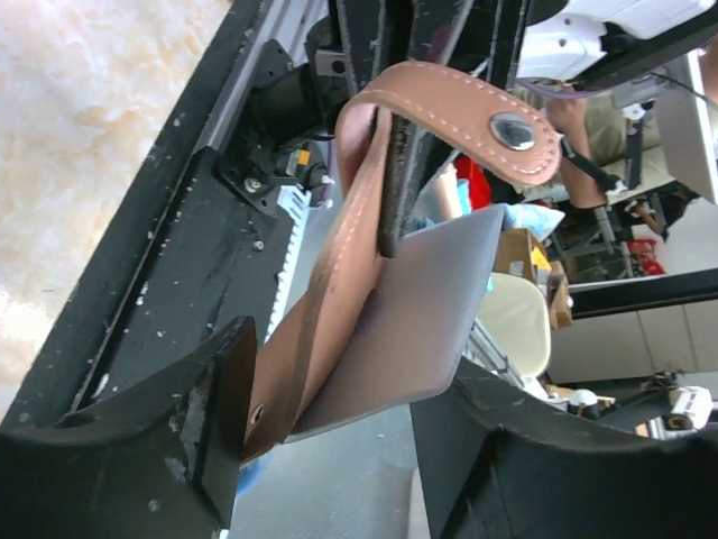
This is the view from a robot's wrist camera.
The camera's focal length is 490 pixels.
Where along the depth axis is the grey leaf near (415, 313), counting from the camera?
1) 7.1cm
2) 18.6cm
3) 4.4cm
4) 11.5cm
4)
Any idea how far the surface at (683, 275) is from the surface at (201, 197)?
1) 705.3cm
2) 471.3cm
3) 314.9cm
2)
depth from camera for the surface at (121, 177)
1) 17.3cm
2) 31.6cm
2)
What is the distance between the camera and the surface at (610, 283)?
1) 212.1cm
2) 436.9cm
2)
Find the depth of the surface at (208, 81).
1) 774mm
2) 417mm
2)
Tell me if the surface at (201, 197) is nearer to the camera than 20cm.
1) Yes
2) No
2)
